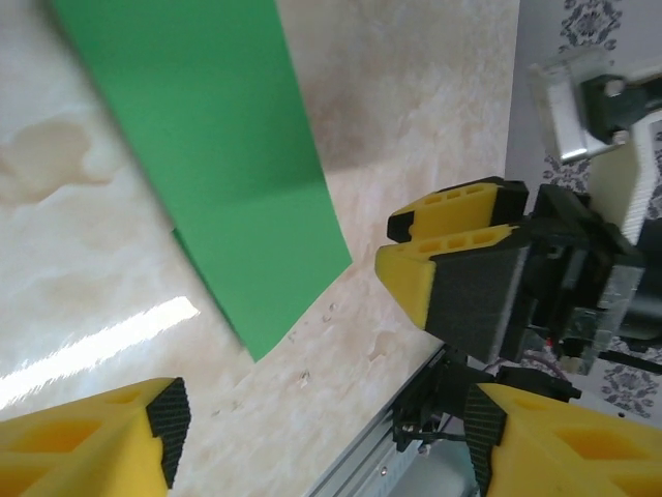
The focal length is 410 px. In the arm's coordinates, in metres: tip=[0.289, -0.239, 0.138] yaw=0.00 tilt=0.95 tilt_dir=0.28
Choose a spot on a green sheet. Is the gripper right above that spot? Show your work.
Green sheet: at (193, 77)
Where the gripper would land: (84, 292)
Gap right in the picture ≈ 0.057 m
Gap up in the picture ≈ 0.091 m
Picture right, in the arm's axes = (cos(yaw), sin(yaw)) = (cos(0.00), sin(0.00)) = (1.000, 0.000)
Picture up, in the arm's axes = (-sin(yaw), cos(yaw)) = (0.000, 1.000)
Move = gap right × picture right + gap up × picture up = 0.057 × (1.000, 0.000) + 0.091 × (0.000, 1.000) = (0.057, 0.091) m
New position = tip + move = (0.289, -0.239) + (0.057, 0.091) = (0.346, -0.148) m
Distance to move = √(0.057² + 0.091²) = 0.107 m
Lined up (within 0.02 m)? 0.107 ≥ 0.02, so no
